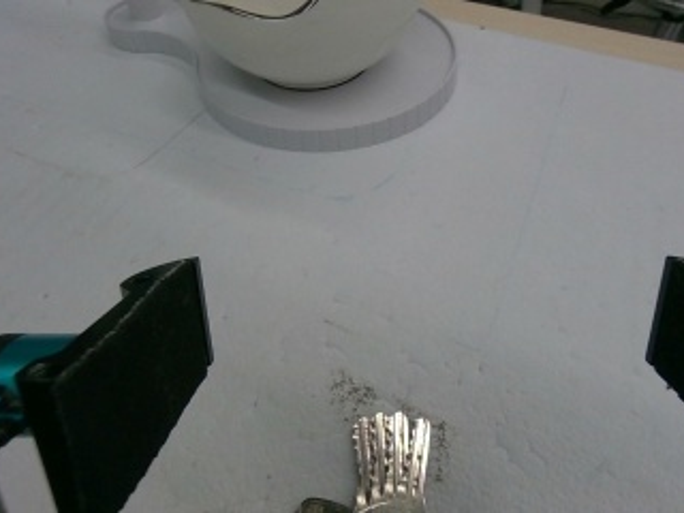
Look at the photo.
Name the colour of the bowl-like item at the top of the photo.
It is off-white with a dark line on it.
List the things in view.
In view are a pale rounded vessel, a flat grey round base with a looped extension, a ridged silvery item, some dark specks on a pale surface, and the gripper's black jaws.
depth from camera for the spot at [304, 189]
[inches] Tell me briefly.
Roughly 9.8 inches from the viewpoint.
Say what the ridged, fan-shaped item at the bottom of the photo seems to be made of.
It seems to be made of shiny, silvery metal.
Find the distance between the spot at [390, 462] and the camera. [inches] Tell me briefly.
6.4 inches from the camera.
